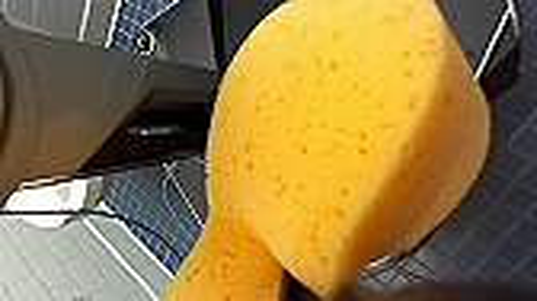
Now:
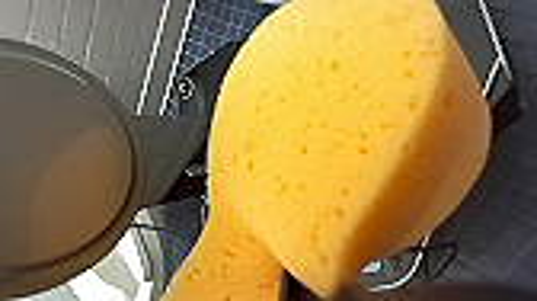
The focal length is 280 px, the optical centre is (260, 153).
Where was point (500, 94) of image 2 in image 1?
[507, 57]
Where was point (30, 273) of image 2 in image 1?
out of view
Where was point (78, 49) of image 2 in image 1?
out of view
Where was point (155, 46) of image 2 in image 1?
out of view
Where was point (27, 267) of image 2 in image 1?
out of view
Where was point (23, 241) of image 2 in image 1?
out of view
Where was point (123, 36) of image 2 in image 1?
out of view
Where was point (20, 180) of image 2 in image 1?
out of view
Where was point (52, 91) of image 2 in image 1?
out of view
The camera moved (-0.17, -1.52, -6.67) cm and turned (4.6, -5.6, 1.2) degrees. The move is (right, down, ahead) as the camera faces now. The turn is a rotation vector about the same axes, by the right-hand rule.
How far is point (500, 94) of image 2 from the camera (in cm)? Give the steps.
In image 1: (507, 57)
Lens distortion: small
Without the rotation = (507, 57) rotated by (-4.6, 5.6, -1.2) degrees = (551, 68)
Shift in x = 551 - 500 = 51 px
Pixels from centre = 551 - 260 = 291 px
Depth = (focal length * move right - pixels from centre * move ahead) / shift = (280 * (-0.17) - 291 * (-6.67)) / 51 = (-47.6 - (-1940.97)) / 51 = 1893.37 / 51 = 37.1 cm
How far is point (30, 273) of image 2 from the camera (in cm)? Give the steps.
In image 1: out of view, so can't triangulate
Depth by eye ~ 13.2 cm
